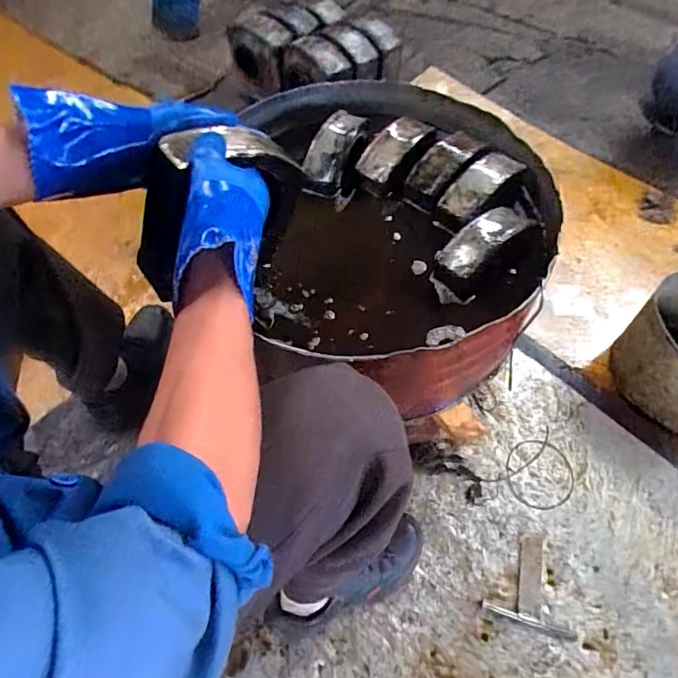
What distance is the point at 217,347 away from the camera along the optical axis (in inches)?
14.41

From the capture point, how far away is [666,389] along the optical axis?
83.5cm

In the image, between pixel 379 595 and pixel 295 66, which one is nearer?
pixel 379 595

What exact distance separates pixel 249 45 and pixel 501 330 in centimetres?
76.5

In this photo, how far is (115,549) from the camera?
0.764ft

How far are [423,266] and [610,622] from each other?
0.622m

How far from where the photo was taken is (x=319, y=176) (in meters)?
0.755

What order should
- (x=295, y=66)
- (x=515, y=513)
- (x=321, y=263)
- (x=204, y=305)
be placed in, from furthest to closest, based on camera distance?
(x=295, y=66)
(x=515, y=513)
(x=321, y=263)
(x=204, y=305)

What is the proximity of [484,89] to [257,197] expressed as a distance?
121.4cm

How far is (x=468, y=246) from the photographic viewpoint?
2.183ft

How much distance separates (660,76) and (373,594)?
4.412ft

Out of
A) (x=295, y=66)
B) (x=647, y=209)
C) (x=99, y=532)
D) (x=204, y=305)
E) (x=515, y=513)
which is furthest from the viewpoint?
(x=647, y=209)

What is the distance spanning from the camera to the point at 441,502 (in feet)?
2.742

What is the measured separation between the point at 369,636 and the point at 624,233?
1044mm

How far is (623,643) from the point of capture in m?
0.746

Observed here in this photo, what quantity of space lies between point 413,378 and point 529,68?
3.972 ft

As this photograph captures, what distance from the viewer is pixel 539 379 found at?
0.943 m

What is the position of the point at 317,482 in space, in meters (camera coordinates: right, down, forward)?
(-0.016, 0.111, 0.380)

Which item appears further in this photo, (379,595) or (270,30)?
(270,30)

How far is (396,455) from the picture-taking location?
37.8cm

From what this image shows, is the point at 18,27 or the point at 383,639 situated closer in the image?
the point at 383,639

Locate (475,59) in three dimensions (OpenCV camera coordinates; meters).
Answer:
(0.387, -0.793, 1.389)

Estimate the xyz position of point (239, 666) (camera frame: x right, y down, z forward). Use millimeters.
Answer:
(-148, 487, 728)
